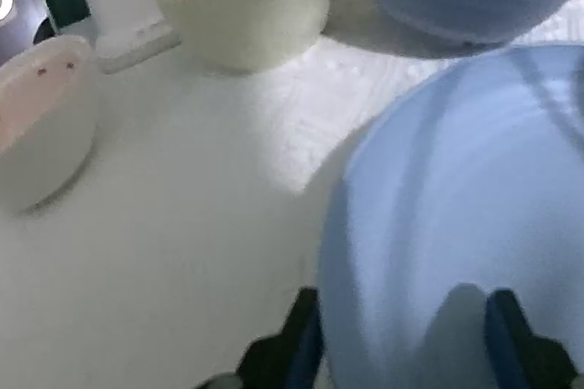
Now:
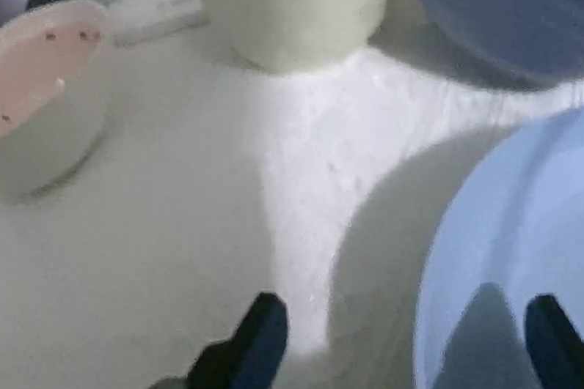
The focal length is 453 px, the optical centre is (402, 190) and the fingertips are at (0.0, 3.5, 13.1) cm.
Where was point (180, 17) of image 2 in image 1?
[157, 39]
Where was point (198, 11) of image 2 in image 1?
[170, 32]
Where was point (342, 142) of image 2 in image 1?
[298, 123]
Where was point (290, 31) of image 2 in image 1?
[245, 35]
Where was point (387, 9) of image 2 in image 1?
[332, 1]
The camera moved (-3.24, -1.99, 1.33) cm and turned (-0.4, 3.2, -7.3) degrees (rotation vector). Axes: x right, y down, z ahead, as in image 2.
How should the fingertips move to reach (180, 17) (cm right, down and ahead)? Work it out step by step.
Match in image 1: (157, 39)
Lens distortion: too large to triangulate
Depth by eye ≈ 26.5 cm
Right of the camera ≈ -15.1 cm
Down from the camera ≈ -11.8 cm
Offset = (right, down, depth) - fingertips = (-15.1, -11.8, 26.5) - (0.0, 3.5, 13.1) = (-15.1, -15.3, 13.4) cm
Between the fingers? no
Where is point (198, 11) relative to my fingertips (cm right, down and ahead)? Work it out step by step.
Match in image 1: (170, 32)
Lens distortion: too large to triangulate
Depth by eye ≈ 27.0 cm
Right of the camera ≈ -14.0 cm
Down from the camera ≈ -12.3 cm
Offset = (right, down, depth) - fingertips = (-14.0, -12.3, 27.0) - (0.0, 3.5, 13.1) = (-14.0, -15.8, 13.9) cm
Between the fingers? no
